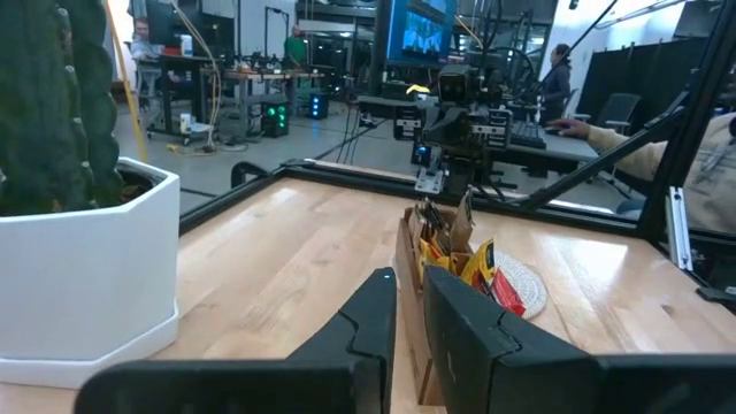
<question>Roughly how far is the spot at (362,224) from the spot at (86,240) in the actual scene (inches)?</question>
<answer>That's roughly 15.7 in.</answer>
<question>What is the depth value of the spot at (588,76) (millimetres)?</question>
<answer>About 4067 mm from the camera.</answer>
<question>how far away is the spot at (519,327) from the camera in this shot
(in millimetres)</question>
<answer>It's about 68 mm away.</answer>
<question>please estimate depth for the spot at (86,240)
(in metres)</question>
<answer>Estimated at 0.235 m.</answer>
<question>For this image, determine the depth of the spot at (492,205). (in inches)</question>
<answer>Somewhere near 28.2 in.</answer>
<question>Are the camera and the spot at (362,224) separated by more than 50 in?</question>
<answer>nope</answer>
